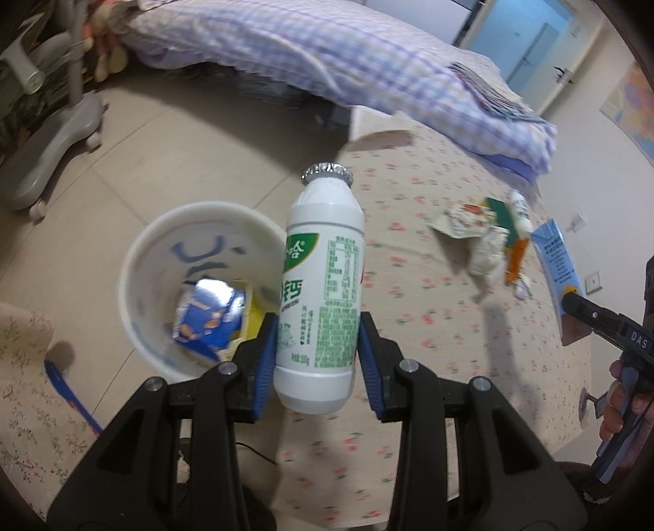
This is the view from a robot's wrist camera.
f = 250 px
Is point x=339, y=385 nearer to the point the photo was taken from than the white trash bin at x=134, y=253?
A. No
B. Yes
B
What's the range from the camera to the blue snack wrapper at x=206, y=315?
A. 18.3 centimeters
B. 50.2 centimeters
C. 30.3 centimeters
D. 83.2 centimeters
C
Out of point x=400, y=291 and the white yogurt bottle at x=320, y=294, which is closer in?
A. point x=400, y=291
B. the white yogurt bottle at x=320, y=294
B
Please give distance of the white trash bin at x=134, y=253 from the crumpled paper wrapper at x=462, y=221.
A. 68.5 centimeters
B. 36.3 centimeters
B
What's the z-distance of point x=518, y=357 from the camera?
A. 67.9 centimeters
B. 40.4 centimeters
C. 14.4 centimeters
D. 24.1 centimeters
D
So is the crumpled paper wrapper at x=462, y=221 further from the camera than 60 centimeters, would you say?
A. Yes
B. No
B
